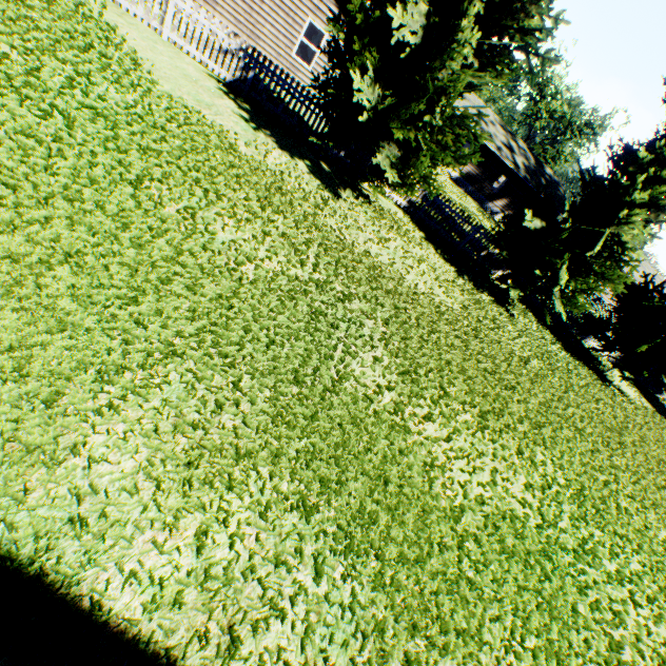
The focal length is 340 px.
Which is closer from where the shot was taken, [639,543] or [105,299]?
[105,299]

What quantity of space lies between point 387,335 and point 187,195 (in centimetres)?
413

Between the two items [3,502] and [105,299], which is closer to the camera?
[3,502]

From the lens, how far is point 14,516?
2092mm

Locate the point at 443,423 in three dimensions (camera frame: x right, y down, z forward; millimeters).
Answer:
(1753, 1433, 5372)

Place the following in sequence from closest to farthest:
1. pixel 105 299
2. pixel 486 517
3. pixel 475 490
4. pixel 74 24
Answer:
1. pixel 105 299
2. pixel 486 517
3. pixel 475 490
4. pixel 74 24

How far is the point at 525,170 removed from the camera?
32779 mm

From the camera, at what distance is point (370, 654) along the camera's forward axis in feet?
9.09

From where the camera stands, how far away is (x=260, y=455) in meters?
3.29

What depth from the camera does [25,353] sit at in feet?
8.62

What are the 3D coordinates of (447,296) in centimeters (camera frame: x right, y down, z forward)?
(331, -106, 976)

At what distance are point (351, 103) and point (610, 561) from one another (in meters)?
11.3

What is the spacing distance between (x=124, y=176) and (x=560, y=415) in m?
10.7

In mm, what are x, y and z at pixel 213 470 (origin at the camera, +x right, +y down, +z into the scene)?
(-1056, 1212, 2975)

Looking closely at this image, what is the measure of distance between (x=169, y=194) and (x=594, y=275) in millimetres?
12728

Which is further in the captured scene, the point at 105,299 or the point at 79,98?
the point at 79,98

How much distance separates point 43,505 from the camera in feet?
7.17

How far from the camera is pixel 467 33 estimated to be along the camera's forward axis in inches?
307

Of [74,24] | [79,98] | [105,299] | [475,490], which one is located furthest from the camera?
[74,24]

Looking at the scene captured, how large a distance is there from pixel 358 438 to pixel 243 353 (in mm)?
1730

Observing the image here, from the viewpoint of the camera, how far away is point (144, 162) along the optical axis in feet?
17.2

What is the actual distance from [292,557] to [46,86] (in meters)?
7.14

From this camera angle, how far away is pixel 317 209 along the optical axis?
805 centimetres
